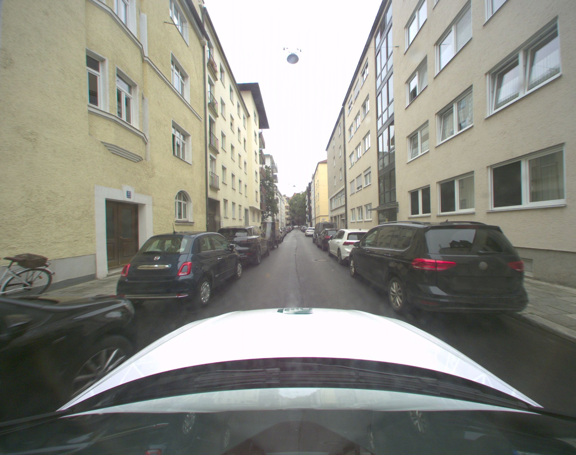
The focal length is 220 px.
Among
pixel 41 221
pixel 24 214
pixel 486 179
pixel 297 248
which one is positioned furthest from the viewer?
pixel 297 248

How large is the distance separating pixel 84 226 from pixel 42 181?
141cm

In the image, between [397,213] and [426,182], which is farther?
[397,213]

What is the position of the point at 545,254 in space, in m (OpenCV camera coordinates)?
(5.90, 0.64, 5.02)

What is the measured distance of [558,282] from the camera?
15.7ft

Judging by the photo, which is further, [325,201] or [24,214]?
[325,201]

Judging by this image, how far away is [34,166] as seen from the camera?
15.8 feet

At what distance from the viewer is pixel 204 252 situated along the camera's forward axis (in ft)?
14.9

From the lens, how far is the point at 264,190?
35527 mm

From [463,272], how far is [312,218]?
74399 mm

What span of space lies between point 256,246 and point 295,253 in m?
4.27

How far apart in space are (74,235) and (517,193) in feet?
38.3

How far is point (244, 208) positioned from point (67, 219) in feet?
62.6

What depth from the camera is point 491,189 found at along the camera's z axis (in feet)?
21.1

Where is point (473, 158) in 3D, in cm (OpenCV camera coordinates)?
(583, -216, 691)

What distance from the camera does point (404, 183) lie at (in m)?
11.4

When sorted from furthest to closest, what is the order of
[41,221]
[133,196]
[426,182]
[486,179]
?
1. [426,182]
2. [133,196]
3. [486,179]
4. [41,221]

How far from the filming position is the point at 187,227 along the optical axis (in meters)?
11.4

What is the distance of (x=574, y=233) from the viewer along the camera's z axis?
448cm

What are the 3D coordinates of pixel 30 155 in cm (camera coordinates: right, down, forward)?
(-578, -155, 475)

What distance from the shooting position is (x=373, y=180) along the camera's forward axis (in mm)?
15952

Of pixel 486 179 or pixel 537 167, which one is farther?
pixel 486 179

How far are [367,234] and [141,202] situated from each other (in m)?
8.10
